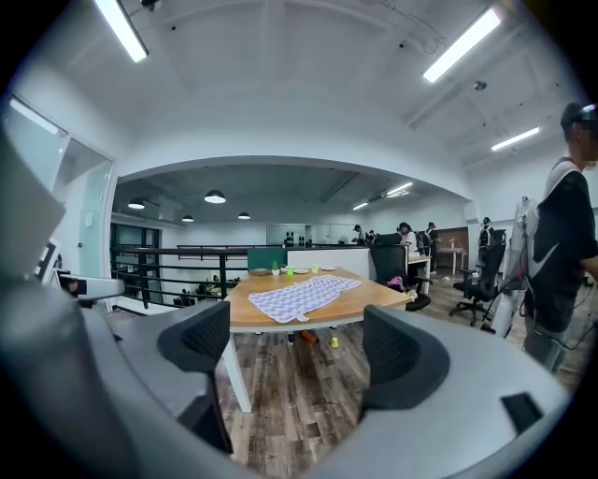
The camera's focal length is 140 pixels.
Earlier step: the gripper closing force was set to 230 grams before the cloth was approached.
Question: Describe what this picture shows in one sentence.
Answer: A wide-angle view of an office with gripper jaws in the foreground, a wooden-topped table with a cloth on it, office chairs, and several people working around the room.

Question: Which has the larger distance to the camera, pixel <258, 339> or pixel <341, 158>?
Answer: Pixel <341, 158>

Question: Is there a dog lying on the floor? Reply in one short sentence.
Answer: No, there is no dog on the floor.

Question: Has the towel near <296, 296> got more than 0.4 metres of space between it and the camera?
Answer: Yes

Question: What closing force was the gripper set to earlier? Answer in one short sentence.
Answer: The gripper closing force was set to 230 grams.

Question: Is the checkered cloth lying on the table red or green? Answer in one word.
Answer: Purple

Question: Compute the norm of the vector from the towel near <296, 296> to pixel <258, 339>. [m]
Answer: Roughly 1.1 metres

Question: What's the camera's distance to pixel <204, 134> (m)?
Answer: Roughly 1.5 metres

